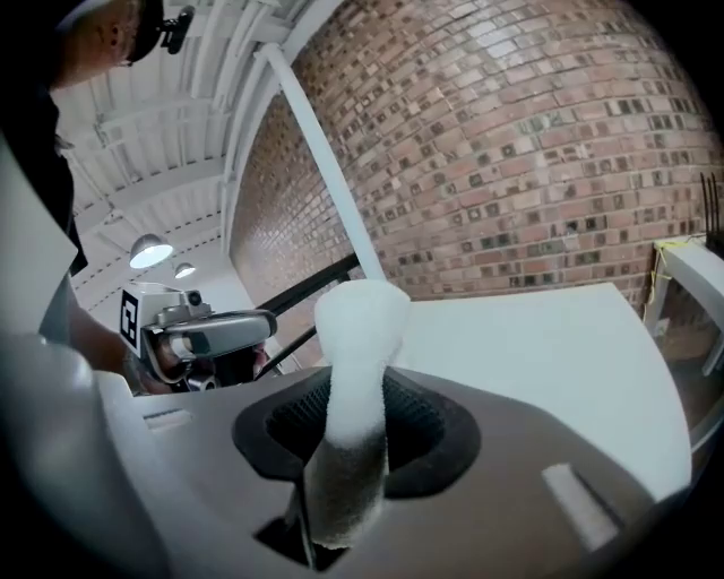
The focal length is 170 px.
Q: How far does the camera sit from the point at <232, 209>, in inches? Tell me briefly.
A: In camera coordinates, the point at <232, 209> has a depth of 87.5 in.
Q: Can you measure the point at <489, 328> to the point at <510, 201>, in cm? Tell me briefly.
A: The estimated distance from the point at <510, 201> to the point at <489, 328> is 46.5 cm.
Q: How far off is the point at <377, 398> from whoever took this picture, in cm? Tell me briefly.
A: The point at <377, 398> sits 9.0 cm from the camera.
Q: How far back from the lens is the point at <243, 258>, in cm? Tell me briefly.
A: Looking through the camera, the point at <243, 258> is about 301.2 cm away.
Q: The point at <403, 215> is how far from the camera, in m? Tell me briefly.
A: The point at <403, 215> appears at a camera distance of 0.747 m.
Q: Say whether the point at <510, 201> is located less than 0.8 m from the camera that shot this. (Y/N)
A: Y
